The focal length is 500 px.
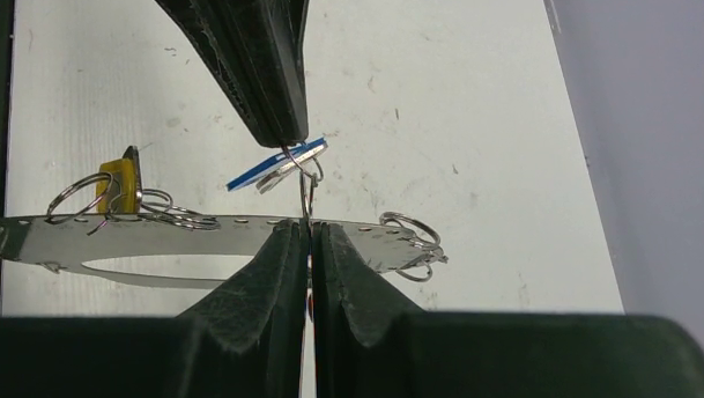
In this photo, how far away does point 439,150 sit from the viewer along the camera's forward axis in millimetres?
550

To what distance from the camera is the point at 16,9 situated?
1.054 feet

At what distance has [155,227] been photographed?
156 millimetres

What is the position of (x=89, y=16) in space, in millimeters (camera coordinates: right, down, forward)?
(-195, -135, 351)

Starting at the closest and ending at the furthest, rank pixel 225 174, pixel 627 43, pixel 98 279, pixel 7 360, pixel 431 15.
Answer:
pixel 7 360 → pixel 98 279 → pixel 225 174 → pixel 431 15 → pixel 627 43

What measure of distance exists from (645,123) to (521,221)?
0.266 m

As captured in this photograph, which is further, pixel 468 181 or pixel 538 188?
pixel 538 188

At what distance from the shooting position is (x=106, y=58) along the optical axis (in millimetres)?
352

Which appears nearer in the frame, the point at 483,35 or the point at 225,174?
the point at 225,174

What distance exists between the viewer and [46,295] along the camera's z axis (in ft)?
0.975

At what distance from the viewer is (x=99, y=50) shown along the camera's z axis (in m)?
0.350

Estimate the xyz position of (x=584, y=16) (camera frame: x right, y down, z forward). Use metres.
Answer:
(0.358, -0.282, 0.779)

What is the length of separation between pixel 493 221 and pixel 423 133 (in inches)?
5.06

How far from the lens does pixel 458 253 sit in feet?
1.730

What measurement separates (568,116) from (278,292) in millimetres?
738

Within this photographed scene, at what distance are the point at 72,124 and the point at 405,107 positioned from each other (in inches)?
12.82

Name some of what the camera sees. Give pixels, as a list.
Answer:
- blue-headed silver key (275, 168)

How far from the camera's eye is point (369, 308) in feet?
0.274
